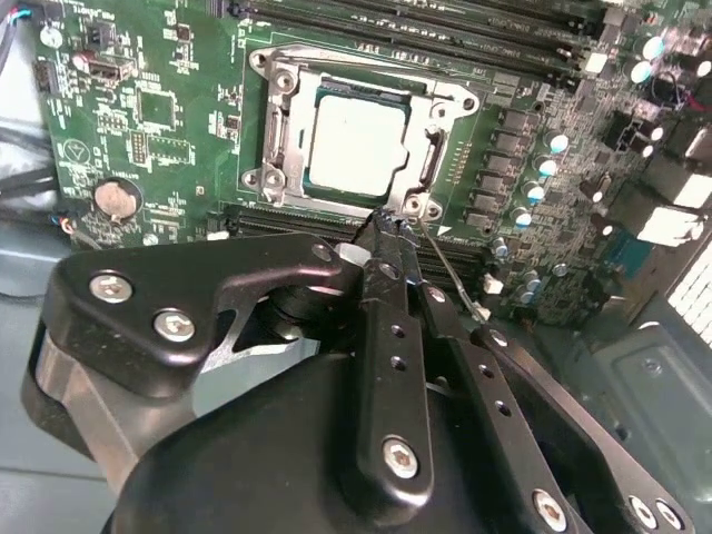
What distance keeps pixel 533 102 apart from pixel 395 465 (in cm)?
18.7

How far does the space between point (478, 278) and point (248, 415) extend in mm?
198

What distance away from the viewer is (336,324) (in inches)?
4.46

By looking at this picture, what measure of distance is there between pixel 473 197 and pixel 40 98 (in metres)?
0.217

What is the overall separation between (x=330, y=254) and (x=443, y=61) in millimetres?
120

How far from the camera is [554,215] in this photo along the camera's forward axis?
0.757 feet

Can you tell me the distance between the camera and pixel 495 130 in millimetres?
205

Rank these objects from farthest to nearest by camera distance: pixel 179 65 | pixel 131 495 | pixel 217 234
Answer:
pixel 217 234, pixel 179 65, pixel 131 495

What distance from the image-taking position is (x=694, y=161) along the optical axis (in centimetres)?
19.5

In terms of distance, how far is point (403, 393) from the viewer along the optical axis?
2.94 inches

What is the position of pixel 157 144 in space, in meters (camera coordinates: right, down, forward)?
(-0.094, -0.058, 0.210)

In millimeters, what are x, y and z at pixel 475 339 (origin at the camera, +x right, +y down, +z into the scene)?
(32, 19, 114)

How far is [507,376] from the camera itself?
106mm

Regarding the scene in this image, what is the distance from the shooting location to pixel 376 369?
7.7 cm

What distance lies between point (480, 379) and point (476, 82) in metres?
0.151

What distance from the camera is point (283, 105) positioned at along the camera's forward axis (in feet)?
0.647

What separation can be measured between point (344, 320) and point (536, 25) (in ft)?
0.495

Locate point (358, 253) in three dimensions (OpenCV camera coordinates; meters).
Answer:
(0.001, -0.004, 0.131)

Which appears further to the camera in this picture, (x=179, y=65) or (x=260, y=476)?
(x=179, y=65)

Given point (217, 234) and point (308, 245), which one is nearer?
point (308, 245)

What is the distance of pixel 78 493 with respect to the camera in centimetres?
14.9

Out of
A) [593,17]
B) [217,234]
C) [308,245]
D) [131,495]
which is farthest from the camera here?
[217,234]

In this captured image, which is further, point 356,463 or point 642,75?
point 642,75
